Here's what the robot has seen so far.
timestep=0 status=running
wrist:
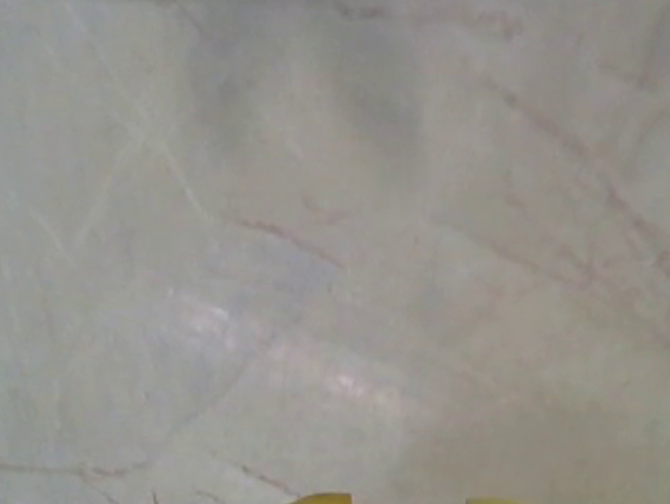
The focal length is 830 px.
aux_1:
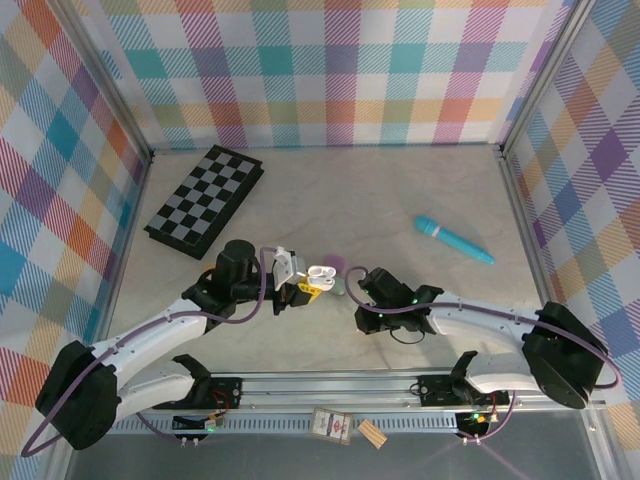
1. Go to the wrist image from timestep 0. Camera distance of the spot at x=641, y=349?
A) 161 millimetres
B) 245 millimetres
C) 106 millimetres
C
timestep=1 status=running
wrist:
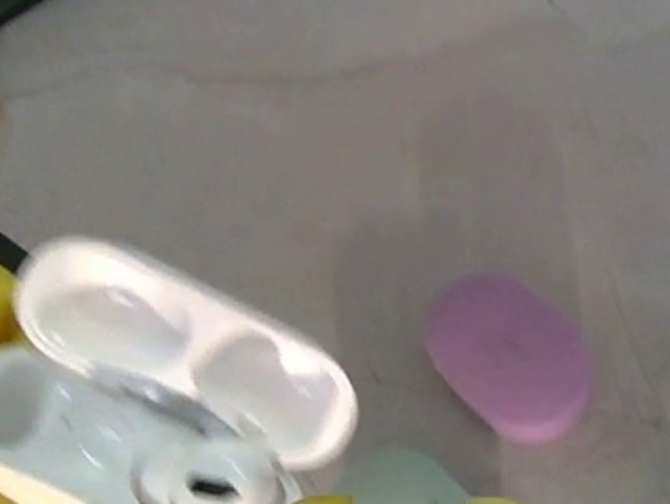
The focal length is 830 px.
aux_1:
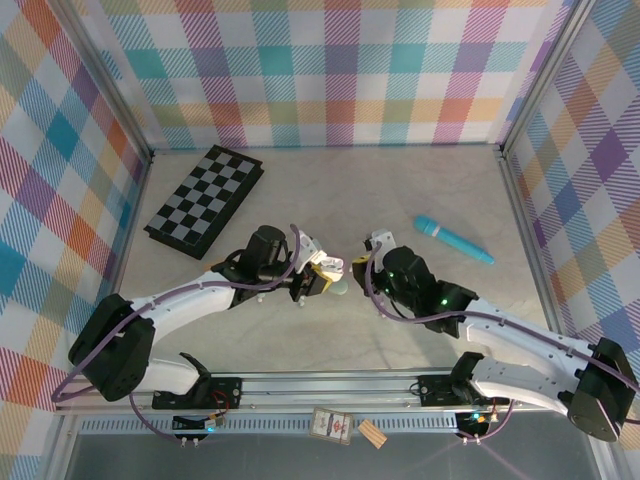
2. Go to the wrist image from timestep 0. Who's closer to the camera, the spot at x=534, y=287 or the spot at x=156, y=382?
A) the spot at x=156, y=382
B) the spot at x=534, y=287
B
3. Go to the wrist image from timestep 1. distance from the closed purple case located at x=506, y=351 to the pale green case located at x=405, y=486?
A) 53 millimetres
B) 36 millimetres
A
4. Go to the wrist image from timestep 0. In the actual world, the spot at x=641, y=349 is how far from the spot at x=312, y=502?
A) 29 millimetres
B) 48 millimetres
B
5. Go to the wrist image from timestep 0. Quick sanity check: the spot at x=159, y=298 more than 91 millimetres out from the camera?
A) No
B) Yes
B
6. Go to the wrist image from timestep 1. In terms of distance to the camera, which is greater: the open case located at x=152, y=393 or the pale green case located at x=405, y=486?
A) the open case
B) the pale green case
B
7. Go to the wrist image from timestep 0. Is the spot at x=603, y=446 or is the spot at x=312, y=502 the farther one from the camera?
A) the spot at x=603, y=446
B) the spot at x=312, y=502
A
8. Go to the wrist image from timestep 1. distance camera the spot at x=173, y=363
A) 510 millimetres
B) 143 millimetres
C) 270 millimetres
B
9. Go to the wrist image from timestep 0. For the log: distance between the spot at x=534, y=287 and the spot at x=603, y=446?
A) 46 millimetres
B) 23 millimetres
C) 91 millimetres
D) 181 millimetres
B
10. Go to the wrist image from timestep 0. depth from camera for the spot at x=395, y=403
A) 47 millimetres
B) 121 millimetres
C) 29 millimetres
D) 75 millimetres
B
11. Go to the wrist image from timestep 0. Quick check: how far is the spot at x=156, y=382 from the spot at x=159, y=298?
14 millimetres
